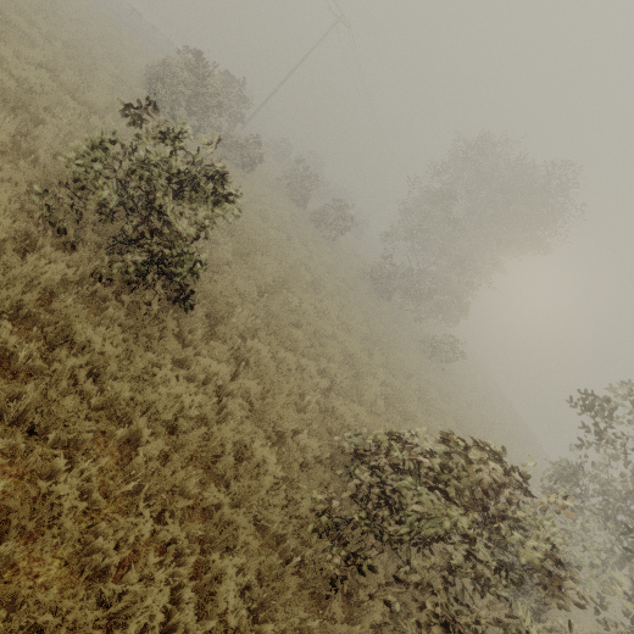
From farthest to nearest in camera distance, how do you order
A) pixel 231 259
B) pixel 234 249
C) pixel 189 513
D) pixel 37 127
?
pixel 234 249 > pixel 231 259 > pixel 37 127 > pixel 189 513

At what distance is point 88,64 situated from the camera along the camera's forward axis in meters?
12.1

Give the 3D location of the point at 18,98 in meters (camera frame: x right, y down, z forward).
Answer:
(-6.12, -4.50, 7.57)

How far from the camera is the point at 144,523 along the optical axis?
14.3ft

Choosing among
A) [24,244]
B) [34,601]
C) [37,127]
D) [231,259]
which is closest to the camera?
[34,601]

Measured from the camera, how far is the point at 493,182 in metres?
26.4

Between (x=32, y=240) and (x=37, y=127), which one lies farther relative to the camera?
(x=37, y=127)

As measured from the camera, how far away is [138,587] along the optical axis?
135 inches

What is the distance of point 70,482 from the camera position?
3.77 meters

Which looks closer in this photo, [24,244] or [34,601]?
[34,601]

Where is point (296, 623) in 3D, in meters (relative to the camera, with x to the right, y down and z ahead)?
(-0.24, 3.47, 4.63)

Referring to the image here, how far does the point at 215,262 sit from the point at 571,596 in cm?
856

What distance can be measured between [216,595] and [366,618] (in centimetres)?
256

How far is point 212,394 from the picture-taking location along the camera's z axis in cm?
622

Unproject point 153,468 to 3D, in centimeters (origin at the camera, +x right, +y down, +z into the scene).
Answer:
(-181, 165, 433)

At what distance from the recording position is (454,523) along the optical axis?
16.9ft

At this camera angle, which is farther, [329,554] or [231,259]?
[231,259]

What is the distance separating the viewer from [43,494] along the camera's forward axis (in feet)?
12.4

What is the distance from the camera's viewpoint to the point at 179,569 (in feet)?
13.3

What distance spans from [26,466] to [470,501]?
5325 mm

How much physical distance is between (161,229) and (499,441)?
70.8 feet
